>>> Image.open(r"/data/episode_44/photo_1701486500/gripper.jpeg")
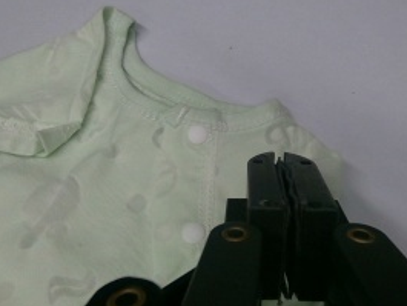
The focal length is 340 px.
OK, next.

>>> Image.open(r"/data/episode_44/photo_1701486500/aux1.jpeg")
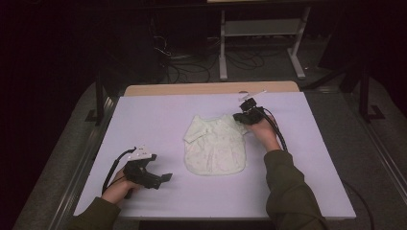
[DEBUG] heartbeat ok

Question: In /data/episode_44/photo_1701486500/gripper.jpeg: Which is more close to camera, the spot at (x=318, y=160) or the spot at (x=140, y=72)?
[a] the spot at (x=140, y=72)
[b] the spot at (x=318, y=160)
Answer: b

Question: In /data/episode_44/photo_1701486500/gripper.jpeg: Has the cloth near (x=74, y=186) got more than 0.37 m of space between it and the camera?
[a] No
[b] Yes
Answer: a

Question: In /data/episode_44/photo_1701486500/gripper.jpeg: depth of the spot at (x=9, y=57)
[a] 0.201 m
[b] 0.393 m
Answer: a

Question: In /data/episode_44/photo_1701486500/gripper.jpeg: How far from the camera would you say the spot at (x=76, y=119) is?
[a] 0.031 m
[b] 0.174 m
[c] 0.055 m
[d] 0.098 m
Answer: b

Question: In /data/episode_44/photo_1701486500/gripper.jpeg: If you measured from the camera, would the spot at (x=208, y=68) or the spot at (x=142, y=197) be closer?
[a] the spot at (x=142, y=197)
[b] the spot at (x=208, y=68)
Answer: a

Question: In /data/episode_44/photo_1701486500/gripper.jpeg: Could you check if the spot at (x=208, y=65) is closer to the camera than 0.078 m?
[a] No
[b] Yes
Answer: a

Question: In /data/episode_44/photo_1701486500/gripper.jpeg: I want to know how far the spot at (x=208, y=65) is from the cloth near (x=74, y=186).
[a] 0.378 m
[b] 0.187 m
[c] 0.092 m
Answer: c

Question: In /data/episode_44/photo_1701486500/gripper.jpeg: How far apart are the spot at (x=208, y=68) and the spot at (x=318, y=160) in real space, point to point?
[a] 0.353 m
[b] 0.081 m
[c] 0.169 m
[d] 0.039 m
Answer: b

